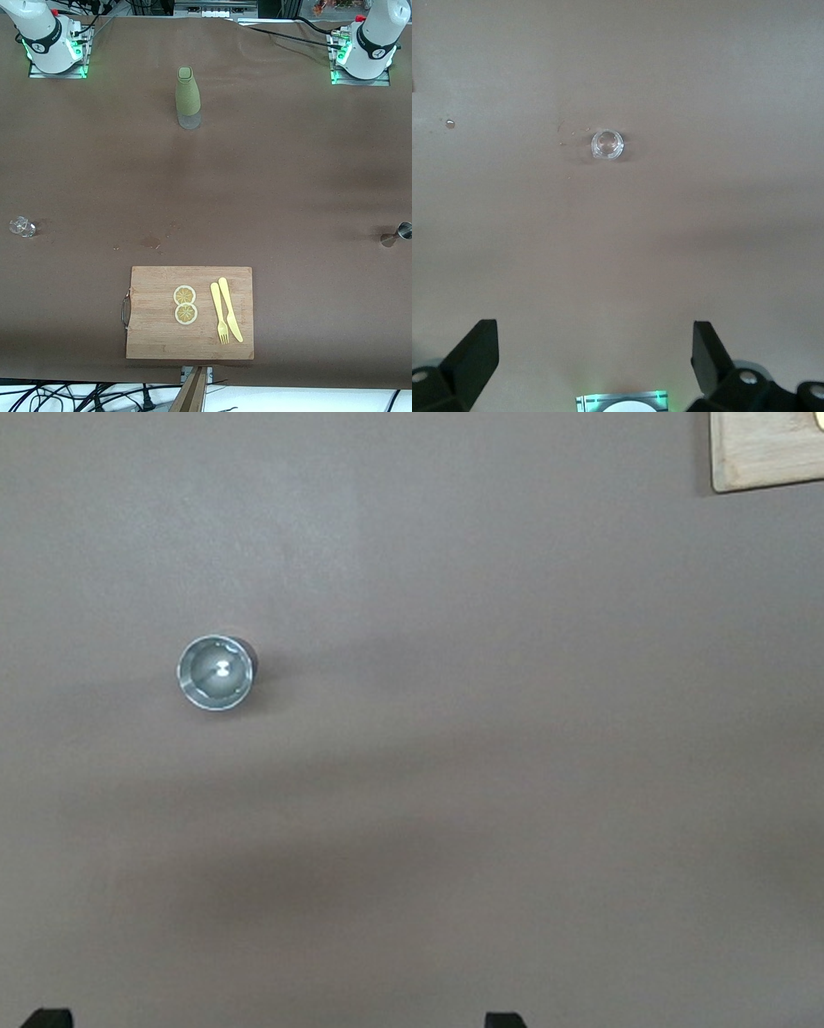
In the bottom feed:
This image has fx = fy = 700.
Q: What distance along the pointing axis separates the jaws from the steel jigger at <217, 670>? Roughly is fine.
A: 15 inches
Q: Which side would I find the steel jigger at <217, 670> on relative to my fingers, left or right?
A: left
